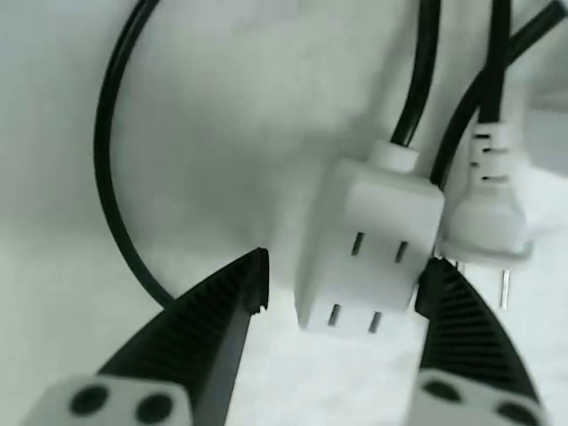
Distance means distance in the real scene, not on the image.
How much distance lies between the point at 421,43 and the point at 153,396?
0.106m

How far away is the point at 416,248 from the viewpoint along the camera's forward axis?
11.9 cm

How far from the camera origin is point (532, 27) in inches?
4.46

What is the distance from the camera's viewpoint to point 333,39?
4.44 inches

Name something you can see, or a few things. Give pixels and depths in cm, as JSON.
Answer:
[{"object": "white socket block", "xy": [368, 244], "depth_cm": 11.8}, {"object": "white two-prong plug", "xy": [487, 223], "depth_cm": 12.6}]

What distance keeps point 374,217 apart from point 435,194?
19 millimetres

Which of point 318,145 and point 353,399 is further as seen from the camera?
point 353,399

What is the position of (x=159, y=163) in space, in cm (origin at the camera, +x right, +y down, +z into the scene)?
(-4.1, -1.5, 12.3)

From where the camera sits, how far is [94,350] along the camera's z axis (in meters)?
0.141

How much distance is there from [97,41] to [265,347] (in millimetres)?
113

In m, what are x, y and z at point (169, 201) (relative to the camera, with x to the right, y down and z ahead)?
(-0.039, -0.004, 0.127)

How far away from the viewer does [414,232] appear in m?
0.118

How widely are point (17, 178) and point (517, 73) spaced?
0.498ft

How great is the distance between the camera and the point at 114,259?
13.2 cm

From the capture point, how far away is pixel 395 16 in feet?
0.367

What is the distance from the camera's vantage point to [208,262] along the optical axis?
13.5 centimetres
